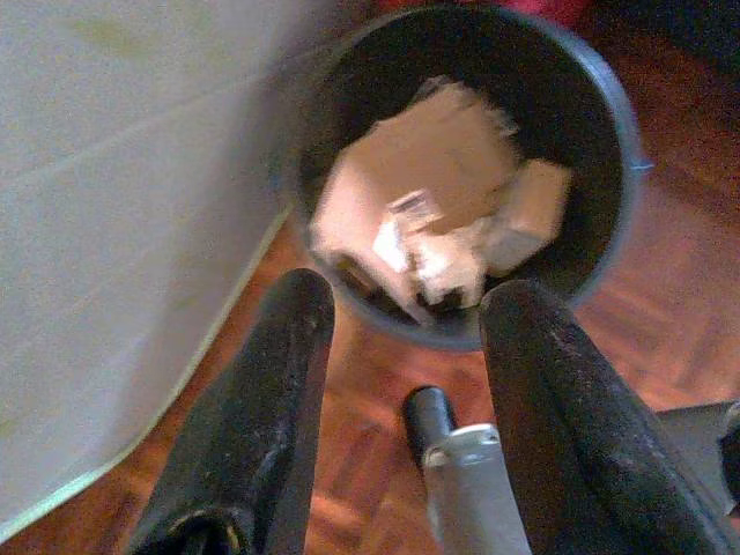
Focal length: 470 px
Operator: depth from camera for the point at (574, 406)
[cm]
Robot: Approx. 6.3 cm.
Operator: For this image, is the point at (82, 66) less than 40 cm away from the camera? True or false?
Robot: True.
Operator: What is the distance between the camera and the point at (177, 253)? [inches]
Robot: Approx. 17.5 in.
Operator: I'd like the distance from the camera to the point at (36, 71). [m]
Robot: Approx. 0.225 m.
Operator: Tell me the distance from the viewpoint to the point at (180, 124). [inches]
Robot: Approx. 13.5 in.
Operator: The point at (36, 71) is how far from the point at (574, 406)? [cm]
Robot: Approx. 27.8 cm.
